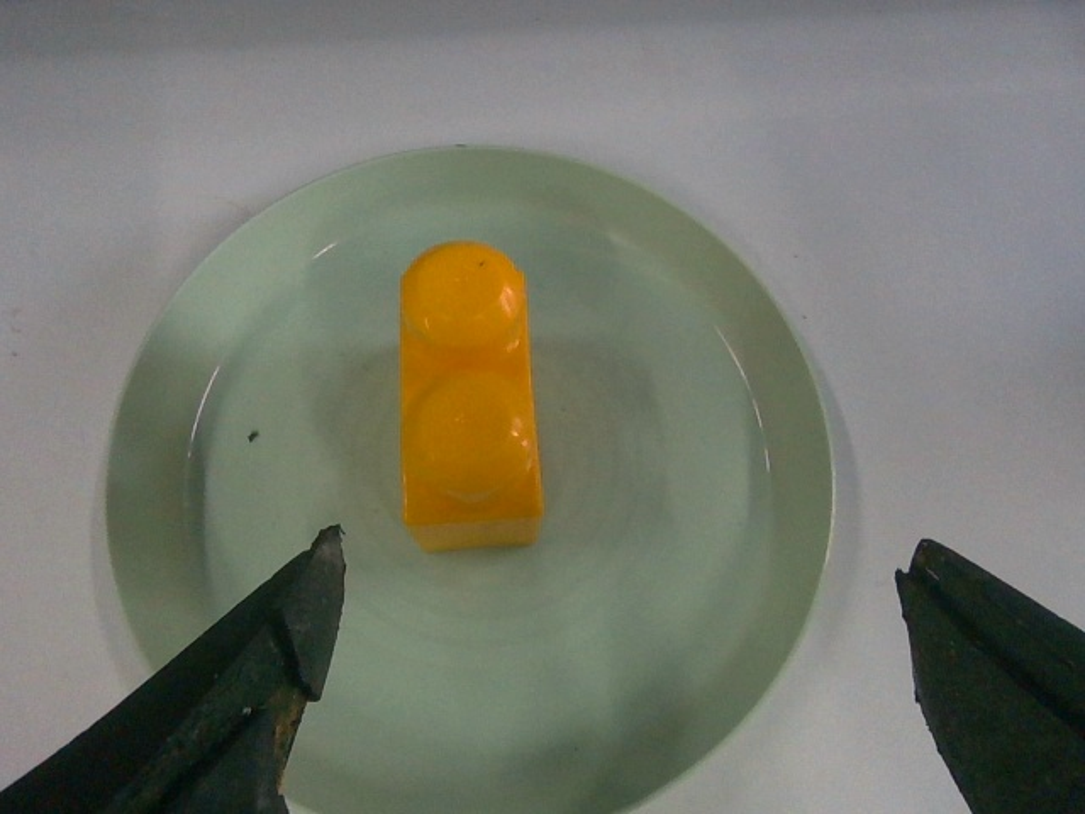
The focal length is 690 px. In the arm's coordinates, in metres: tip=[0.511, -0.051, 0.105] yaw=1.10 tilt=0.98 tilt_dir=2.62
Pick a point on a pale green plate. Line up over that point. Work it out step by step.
Pale green plate: at (563, 674)
Where the gripper would land: (575, 652)
Gap right in the picture ≈ -0.003 m
Gap up in the picture ≈ -0.005 m
Picture right, in the arm's axes = (cos(yaw), sin(yaw)) = (cos(1.10), sin(1.10)) = (0.454, 0.891)
Picture up, in the arm's axes = (-sin(yaw), cos(yaw)) = (-0.891, 0.454)
Move = gap right · picture right + gap up · picture up = -0.003 · (0.454, 0.891) + (-0.005) · (-0.891, 0.454) = (0.003, -0.005) m
Target = tip + move = (0.511, -0.051) + (0.003, -0.005) = (0.514, -0.056) m
Length of the move = √(0.003² + (-0.005)²) = 0.006 m
Lined up already (within 0.02 m)? 0.006 < 0.02, so yes
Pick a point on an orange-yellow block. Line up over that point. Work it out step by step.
Orange-yellow block: at (468, 436)
Where the gripper would land: (575, 652)
Gap right in the picture ≈ -0.024 m
Gap up in the picture ≈ 0.035 m
Picture right, in the arm's axes = (cos(yaw), sin(yaw)) = (cos(1.10), sin(1.10)) = (0.454, 0.891)
Picture up, in the arm's axes = (-sin(yaw), cos(yaw)) = (-0.891, 0.454)
Move = gap right · picture right + gap up · picture up = -0.024 · (0.454, 0.891) + 0.035 · (-0.891, 0.454) = (-0.042, -0.005) m
Target = tip + move = (0.511, -0.051) + (-0.042, -0.005) = (0.469, -0.056) m
Length of the move = √((-0.042)² + (-0.005)²) = 0.042 m
Lined up already (within 0.02 m)? 0.042 ≥ 0.02, so no
